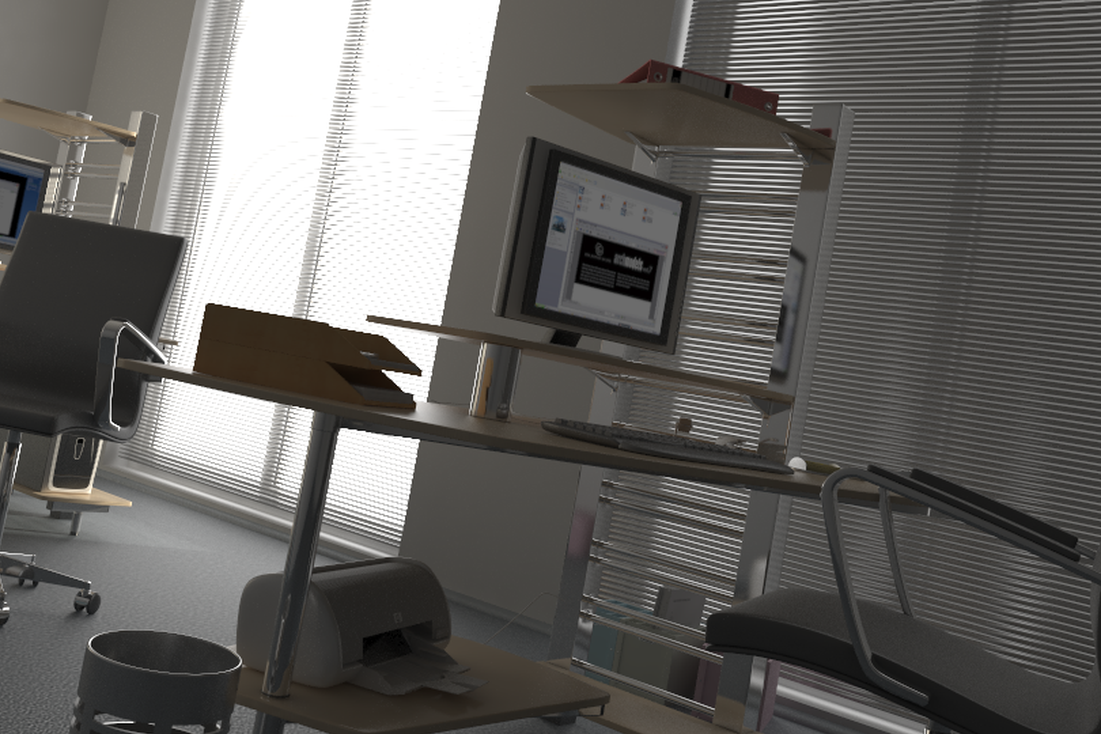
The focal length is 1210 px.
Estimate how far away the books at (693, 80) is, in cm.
277.2
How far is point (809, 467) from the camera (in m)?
2.53
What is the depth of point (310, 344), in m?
2.00
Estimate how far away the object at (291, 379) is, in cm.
202.1
